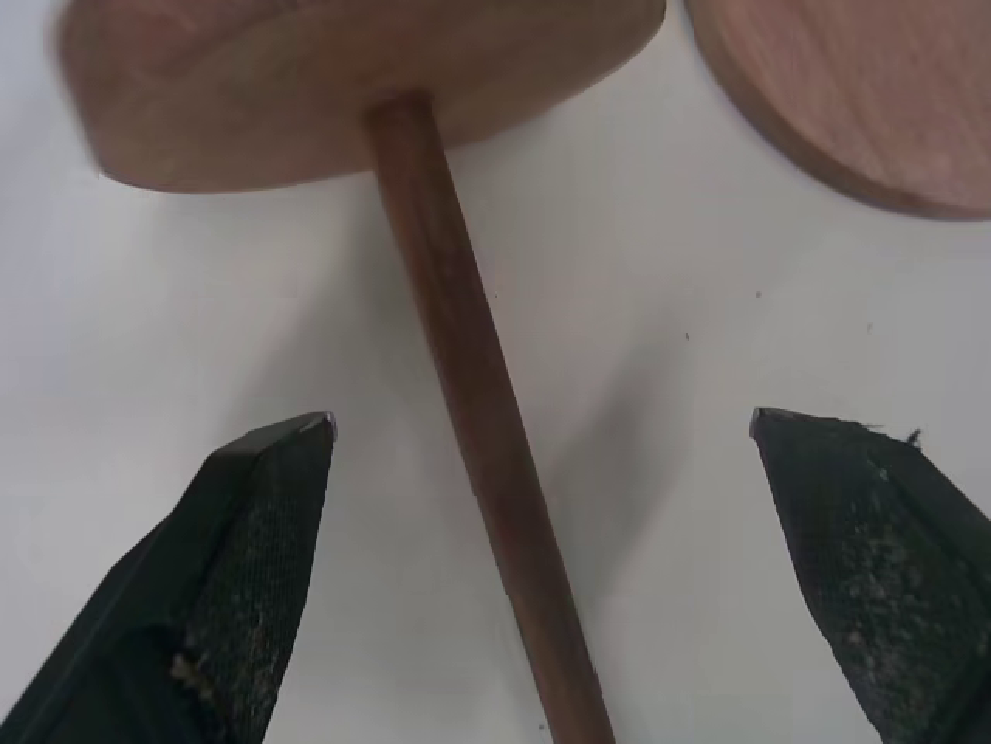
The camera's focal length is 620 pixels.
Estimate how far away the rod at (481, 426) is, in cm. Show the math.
True span ≈ 1.2 cm
Edges: (456, 434), (518, 416)
Apparent span = √((518 - 456)² + (434 - 416)²) = 65 px
Depth = focal length · true span / apparent span = 620 · 1.2 / 65 = 11.4 cm
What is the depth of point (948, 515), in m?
0.064
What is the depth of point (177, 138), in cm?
8.9
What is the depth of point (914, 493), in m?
0.067
